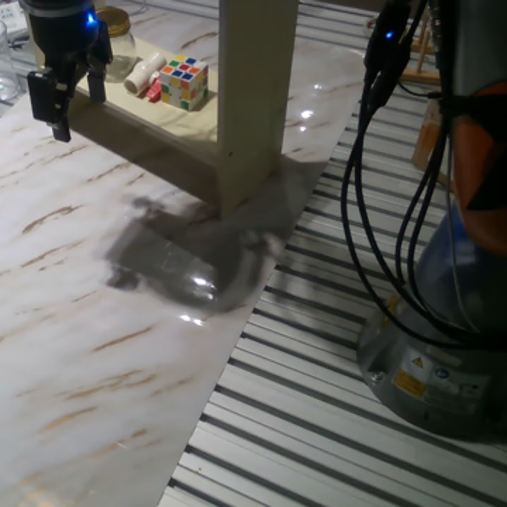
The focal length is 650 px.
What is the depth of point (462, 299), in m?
0.67
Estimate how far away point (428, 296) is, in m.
0.69
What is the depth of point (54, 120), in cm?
76.1
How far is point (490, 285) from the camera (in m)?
0.66
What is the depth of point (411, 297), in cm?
71.0
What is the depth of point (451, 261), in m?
0.68
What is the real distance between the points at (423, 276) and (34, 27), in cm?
50.7
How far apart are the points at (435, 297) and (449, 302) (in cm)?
1.5
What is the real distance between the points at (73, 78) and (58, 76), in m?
0.02
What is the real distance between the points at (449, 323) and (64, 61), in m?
0.51
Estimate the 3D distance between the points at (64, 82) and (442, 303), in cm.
48.9
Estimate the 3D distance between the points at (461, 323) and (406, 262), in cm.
9.4
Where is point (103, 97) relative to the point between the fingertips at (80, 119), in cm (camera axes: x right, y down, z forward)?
2.8, -3.1, 1.6
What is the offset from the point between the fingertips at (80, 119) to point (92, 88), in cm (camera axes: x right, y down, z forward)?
1.3, -4.4, 1.3
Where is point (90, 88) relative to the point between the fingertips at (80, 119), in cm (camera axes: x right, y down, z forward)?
1.1, -4.4, 1.4
